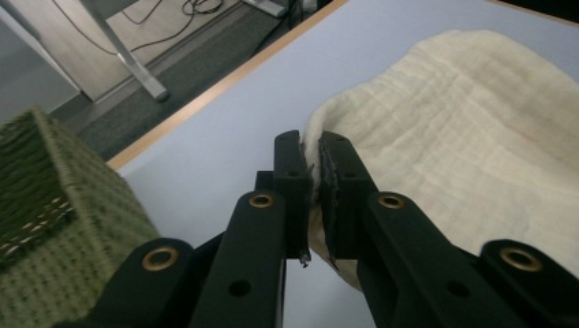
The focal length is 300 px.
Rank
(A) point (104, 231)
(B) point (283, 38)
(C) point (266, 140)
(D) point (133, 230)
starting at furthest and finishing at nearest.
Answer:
(B) point (283, 38) → (C) point (266, 140) → (D) point (133, 230) → (A) point (104, 231)

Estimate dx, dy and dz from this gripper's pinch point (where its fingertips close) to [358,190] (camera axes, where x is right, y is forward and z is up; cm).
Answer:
(0.9, -3.1, -0.5)

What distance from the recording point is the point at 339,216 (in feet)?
0.271

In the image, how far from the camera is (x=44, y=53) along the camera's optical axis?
4.203 feet

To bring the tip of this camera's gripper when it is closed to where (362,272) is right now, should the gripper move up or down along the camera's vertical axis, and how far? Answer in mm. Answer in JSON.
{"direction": "down", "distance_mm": 28}

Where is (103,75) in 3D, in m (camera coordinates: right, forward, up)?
(-1.003, 1.582, 0.475)

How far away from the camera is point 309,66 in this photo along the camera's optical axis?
14.99 inches

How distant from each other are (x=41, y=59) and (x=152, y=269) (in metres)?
1.653

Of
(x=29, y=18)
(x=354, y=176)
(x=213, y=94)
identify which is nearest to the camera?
(x=354, y=176)

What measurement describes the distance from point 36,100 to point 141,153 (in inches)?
54.40

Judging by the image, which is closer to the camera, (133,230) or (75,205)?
(75,205)

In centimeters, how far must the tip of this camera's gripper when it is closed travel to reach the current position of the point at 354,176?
3.1

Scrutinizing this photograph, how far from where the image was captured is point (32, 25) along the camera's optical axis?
203.3 centimetres

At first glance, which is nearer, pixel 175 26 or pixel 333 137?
pixel 333 137

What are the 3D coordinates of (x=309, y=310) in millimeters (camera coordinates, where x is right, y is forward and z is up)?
(15, 233, -116)

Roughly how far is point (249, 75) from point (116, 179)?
202 millimetres

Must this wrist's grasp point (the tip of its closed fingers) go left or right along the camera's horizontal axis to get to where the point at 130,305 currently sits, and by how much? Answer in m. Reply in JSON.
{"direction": "left", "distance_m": 0.036}

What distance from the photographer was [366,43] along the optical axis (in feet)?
1.256

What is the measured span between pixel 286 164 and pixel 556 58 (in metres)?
0.386

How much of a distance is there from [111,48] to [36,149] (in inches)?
70.86

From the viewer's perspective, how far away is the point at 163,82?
1474 mm

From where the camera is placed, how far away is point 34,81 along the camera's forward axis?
1.277 m

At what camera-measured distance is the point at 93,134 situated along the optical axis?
4.441 ft

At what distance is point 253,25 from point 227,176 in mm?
1548

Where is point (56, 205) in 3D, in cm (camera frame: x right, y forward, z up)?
(-23.9, 30.2, -4.3)

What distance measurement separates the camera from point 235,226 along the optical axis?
2.63 inches
